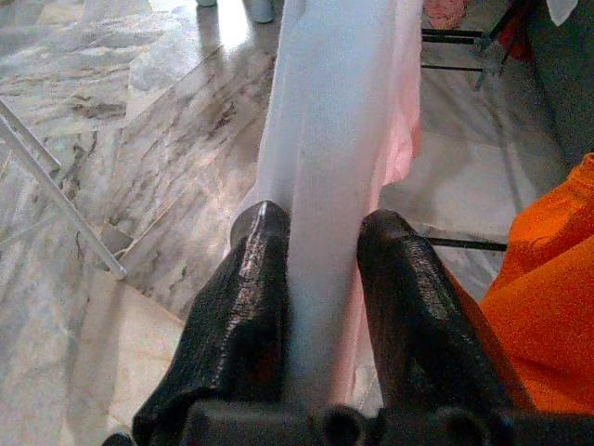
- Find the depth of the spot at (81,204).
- 37.7 inches
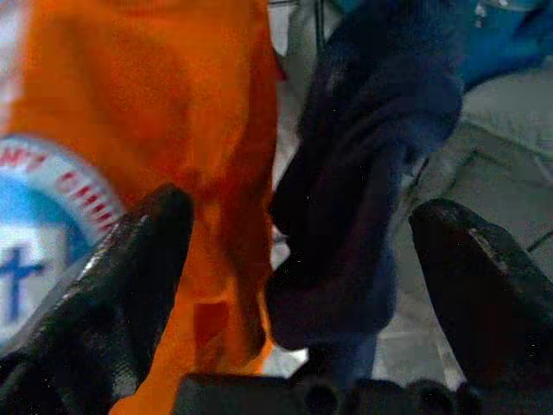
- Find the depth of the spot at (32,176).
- 4.5 inches
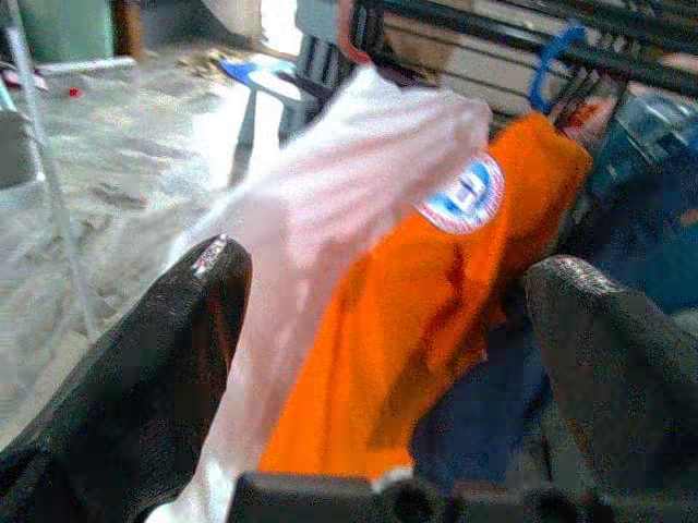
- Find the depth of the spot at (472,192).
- 12.4 inches
